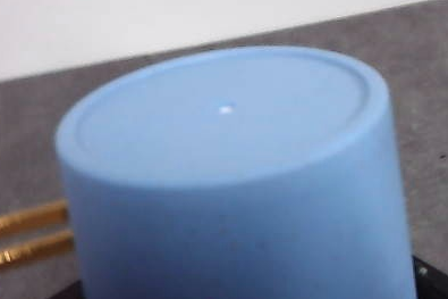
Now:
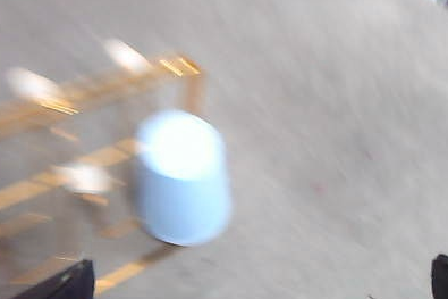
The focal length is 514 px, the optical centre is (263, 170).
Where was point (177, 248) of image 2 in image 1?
out of view
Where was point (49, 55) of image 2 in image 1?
hidden
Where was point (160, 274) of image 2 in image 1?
out of view
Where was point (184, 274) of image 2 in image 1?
out of view
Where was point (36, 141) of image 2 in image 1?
out of view
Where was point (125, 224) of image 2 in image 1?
out of view
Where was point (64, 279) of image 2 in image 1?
on the gripper
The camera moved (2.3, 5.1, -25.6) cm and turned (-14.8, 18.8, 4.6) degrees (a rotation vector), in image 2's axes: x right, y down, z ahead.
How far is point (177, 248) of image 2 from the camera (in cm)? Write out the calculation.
Match in image 1: out of view, so can't triangulate
Depth by eye ≈ 50.3 cm
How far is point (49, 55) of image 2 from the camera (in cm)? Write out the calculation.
Match in image 1: hidden, so can't triangulate
Depth by eye ≈ 62.2 cm
